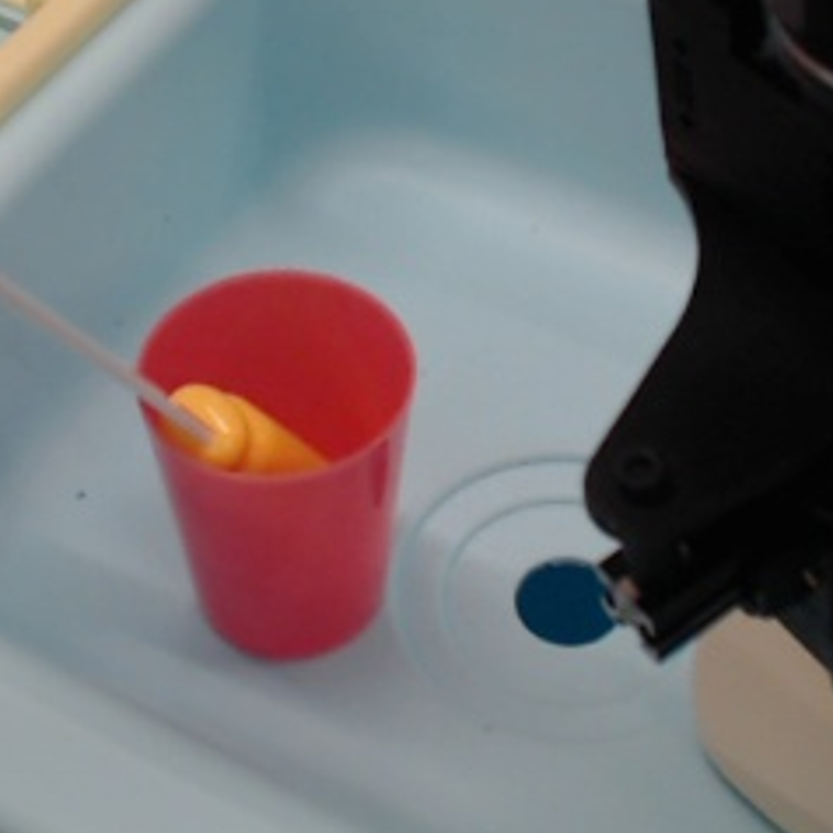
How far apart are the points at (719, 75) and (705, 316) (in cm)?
2.7
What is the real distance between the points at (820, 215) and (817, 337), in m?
0.014
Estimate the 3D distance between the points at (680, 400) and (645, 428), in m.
0.005
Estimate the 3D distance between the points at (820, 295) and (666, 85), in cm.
2.9
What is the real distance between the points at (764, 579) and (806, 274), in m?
0.035
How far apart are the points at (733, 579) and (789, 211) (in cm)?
4.2
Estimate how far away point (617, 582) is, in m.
0.237
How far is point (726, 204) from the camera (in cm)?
24.6
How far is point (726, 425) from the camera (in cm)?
22.6
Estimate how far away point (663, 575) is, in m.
0.233
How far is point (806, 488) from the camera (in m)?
0.234
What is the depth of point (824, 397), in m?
0.227
